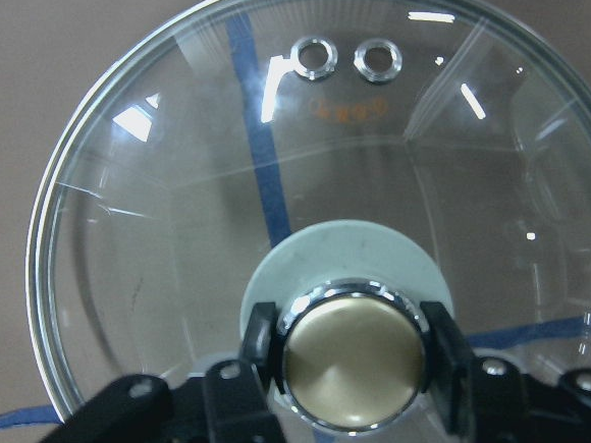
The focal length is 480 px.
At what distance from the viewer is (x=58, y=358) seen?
19.2cm

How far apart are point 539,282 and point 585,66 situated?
9.4 cm

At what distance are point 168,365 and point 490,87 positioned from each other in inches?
7.40

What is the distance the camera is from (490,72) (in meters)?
0.187

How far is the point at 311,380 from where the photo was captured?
5.08 inches

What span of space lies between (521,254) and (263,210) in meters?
0.113

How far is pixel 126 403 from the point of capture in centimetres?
10.0

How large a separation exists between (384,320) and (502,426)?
4.7 centimetres

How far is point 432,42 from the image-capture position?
7.34 inches

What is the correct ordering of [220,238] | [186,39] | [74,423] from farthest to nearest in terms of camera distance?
[220,238] > [186,39] > [74,423]

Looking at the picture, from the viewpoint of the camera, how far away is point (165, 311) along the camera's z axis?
22.1 cm

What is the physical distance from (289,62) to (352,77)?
0.084ft

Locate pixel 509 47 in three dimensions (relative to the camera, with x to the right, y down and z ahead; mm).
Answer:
(85, -69, 184)

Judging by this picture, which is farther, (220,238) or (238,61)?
(220,238)

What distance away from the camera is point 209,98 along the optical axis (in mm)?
195

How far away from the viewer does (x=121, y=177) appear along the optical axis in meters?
0.201

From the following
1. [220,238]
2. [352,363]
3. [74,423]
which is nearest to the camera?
[74,423]

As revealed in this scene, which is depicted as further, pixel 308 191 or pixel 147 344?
pixel 147 344

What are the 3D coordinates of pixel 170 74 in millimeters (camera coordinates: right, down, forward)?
(-50, -59, 193)

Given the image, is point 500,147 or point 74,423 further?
point 500,147

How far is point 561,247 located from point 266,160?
13.2cm

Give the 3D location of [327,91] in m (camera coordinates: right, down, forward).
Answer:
(0.013, -0.053, 0.192)

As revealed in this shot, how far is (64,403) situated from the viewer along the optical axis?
0.634ft
